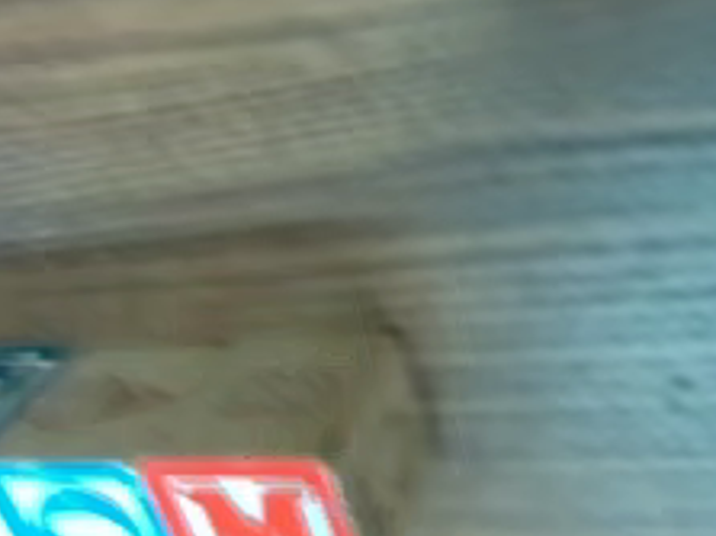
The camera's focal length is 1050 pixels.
The distance from the camera to pixel (585, 515) is 17.3 centimeters.
The distance from the camera to pixel (663, 447) is 16.0 centimeters.
The distance from the camera to pixel (621, 223) is 14.1 centimeters.
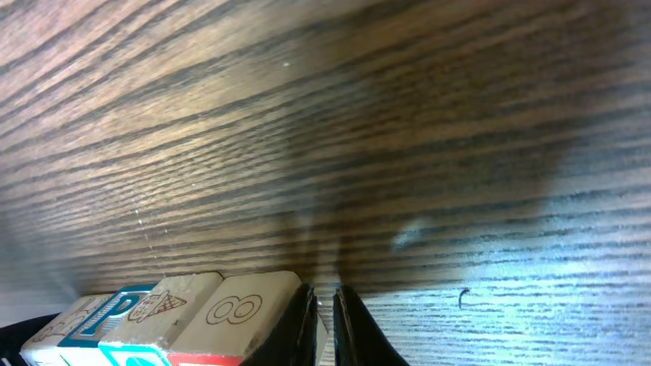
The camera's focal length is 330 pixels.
The distance from the camera to pixel (276, 81) is 7.5 centimeters.
The distance from the camera to pixel (161, 93) is 8.6 centimeters.
The distance from the camera to pixel (71, 69) is 9.3 centimeters.
